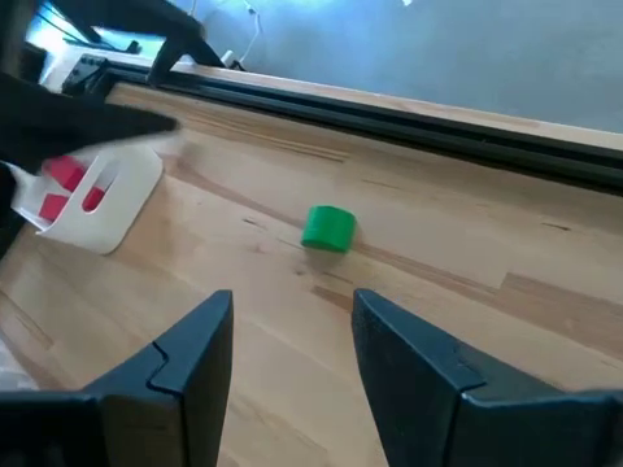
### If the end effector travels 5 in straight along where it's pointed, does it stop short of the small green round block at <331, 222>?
Yes.

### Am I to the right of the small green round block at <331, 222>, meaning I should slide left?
No.

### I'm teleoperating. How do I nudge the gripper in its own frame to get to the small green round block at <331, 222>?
Right by 1.8 in, then down by 2.0 in, then forward by 8.5 in.

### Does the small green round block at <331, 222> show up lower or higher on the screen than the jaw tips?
Higher.

